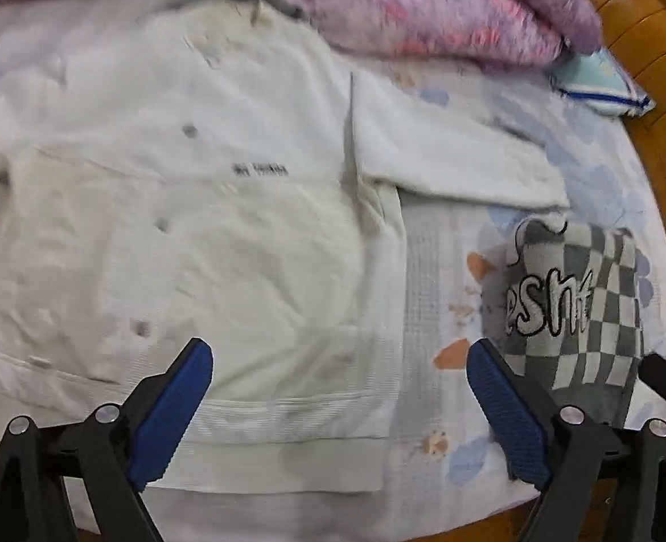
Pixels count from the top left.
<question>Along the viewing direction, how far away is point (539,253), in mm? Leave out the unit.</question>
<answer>255</answer>
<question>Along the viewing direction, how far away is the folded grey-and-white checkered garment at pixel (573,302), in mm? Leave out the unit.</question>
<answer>240</answer>
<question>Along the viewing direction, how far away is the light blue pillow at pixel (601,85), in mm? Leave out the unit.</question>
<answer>474</answer>
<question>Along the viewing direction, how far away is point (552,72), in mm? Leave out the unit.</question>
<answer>484</answer>
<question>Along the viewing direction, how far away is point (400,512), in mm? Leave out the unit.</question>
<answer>206</answer>
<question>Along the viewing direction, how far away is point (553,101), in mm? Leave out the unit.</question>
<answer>440</answer>
